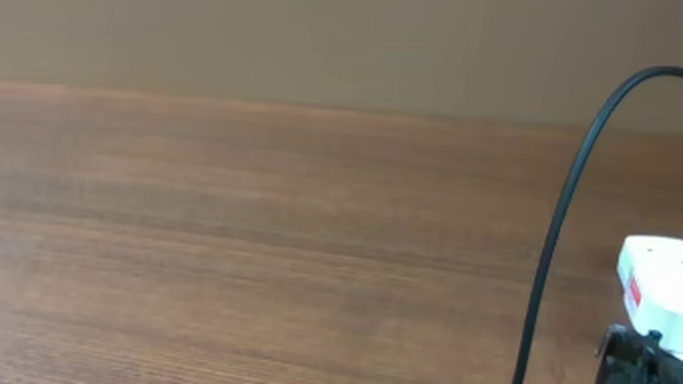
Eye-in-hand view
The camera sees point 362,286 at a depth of 16in.
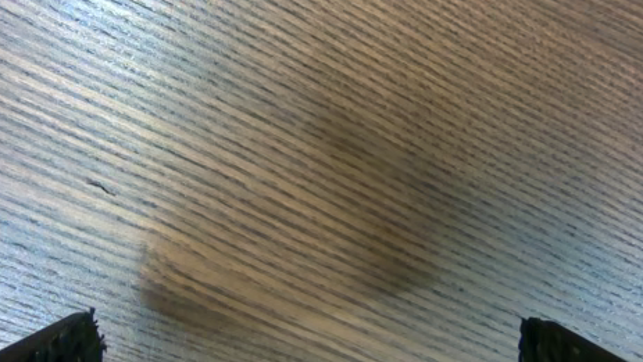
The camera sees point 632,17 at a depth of 4in.
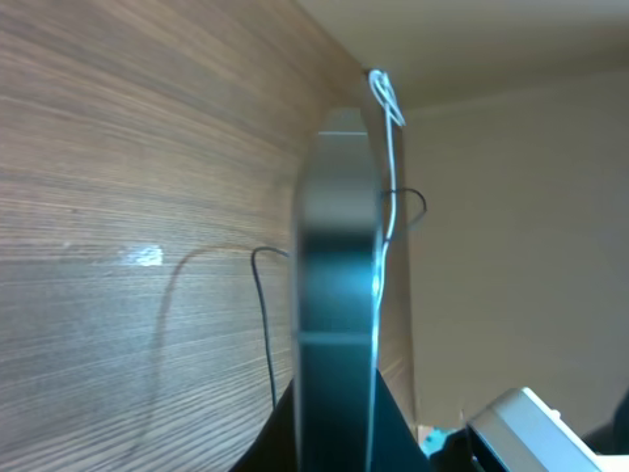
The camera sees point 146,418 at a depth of 14in.
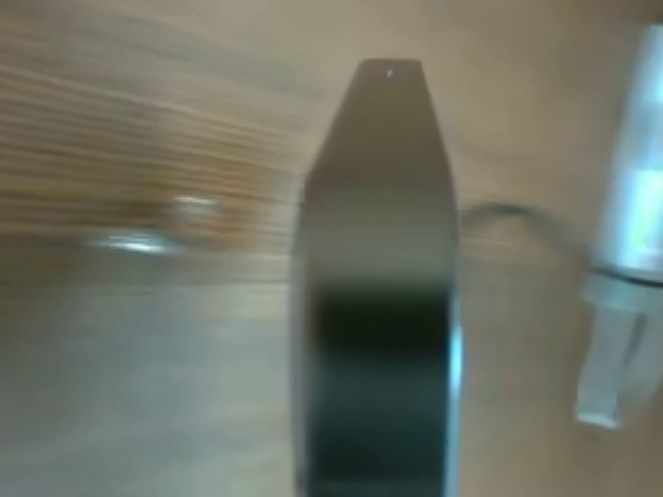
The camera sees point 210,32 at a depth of 10in.
